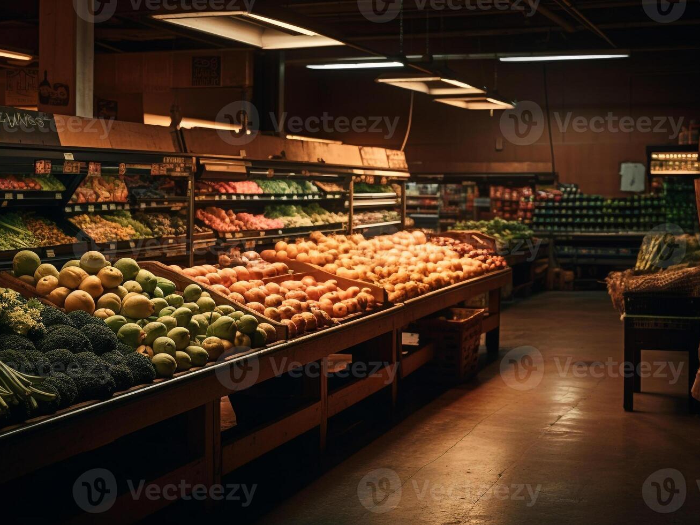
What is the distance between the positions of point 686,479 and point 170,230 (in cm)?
411

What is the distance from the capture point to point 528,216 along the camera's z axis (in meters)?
16.1

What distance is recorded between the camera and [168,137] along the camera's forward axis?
6.57 metres

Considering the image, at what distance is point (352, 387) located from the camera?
577cm

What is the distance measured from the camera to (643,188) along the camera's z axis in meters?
16.1

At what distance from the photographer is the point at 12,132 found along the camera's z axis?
16.4ft

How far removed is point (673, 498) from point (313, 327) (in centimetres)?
222

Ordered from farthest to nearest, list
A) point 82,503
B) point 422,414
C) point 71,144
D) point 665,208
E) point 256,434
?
point 665,208
point 422,414
point 71,144
point 256,434
point 82,503

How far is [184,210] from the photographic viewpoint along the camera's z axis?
709 cm

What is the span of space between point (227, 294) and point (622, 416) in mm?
3211

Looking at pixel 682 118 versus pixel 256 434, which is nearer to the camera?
pixel 256 434

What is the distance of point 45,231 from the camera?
5726mm

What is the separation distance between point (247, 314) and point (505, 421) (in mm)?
2466

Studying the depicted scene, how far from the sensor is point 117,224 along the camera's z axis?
20.9 ft

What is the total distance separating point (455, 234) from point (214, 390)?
21.5ft

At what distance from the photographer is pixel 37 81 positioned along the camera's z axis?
26.8 feet

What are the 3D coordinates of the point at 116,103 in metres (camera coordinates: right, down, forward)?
(-2.80, -1.91, 10.23)

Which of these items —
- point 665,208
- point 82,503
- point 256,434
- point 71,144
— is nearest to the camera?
point 82,503

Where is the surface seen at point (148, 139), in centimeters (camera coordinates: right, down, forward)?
(-149, -91, 630)

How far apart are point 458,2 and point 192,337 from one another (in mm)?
6867

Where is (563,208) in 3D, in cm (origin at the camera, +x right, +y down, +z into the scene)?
(387, -98, 1557)

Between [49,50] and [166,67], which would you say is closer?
[49,50]
